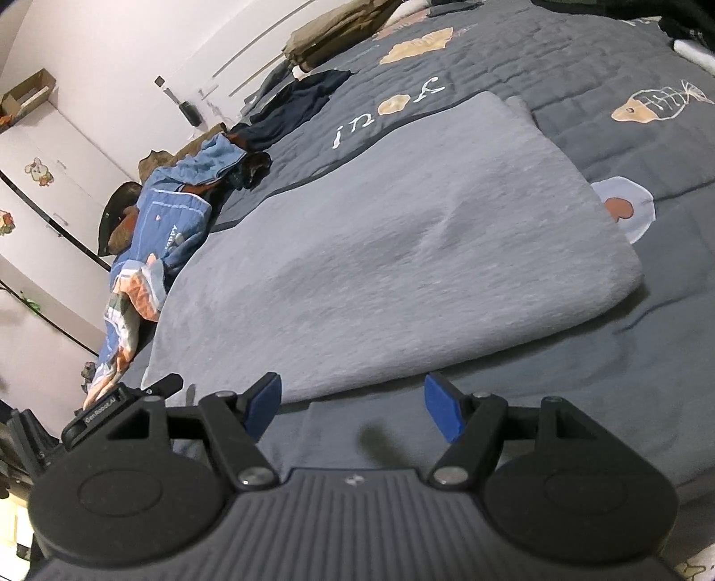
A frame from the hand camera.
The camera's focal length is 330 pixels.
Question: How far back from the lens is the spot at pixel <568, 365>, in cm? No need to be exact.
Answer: approx. 14 cm

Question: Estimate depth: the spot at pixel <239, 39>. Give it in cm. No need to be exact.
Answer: approx. 130 cm

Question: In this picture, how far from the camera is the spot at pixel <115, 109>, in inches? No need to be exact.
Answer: approx. 63 in

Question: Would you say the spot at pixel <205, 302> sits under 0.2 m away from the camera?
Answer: no

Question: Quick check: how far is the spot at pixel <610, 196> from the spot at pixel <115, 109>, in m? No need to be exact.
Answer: approx. 2.65 m

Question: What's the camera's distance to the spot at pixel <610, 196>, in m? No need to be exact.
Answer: approx. 0.17 m

